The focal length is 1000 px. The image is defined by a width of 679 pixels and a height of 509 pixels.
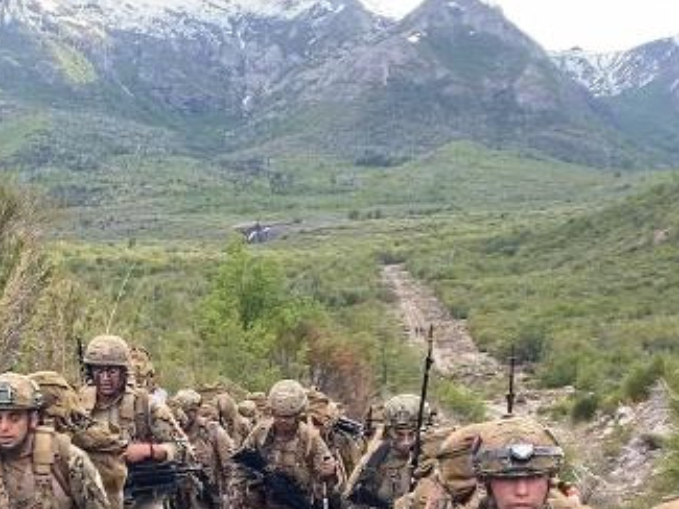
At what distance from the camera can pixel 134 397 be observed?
786 centimetres

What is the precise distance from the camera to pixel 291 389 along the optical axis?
28.6 ft

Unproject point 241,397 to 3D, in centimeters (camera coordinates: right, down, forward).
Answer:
(-185, 268, 1838)

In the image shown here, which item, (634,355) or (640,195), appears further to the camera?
(640,195)

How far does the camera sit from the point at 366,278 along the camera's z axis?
4942cm

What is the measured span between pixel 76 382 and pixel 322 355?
11580mm

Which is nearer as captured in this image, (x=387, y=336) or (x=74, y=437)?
(x=74, y=437)

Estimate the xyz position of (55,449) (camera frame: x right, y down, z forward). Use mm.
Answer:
(-1655, 1138, 5588)

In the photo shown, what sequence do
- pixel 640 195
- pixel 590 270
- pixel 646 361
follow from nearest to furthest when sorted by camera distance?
pixel 646 361 < pixel 590 270 < pixel 640 195

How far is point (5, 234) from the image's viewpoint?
1210 centimetres

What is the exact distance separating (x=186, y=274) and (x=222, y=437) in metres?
37.1

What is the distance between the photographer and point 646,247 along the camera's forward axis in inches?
1708

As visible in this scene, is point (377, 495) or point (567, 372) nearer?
point (377, 495)

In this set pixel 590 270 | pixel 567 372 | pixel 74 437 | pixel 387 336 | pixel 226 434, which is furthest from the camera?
pixel 590 270

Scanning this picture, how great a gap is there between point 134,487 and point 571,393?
16.8 meters

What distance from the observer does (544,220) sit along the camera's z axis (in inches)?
2885

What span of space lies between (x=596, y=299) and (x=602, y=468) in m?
20.5

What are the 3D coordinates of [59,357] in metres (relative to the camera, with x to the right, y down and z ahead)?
(-3.29, 1.21, 11.36)

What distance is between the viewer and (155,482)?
746 cm

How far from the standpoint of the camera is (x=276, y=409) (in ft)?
28.5

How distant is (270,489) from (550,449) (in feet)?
16.6

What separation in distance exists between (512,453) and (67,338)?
9017 mm

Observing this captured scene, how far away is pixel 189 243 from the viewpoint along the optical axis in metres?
73.3
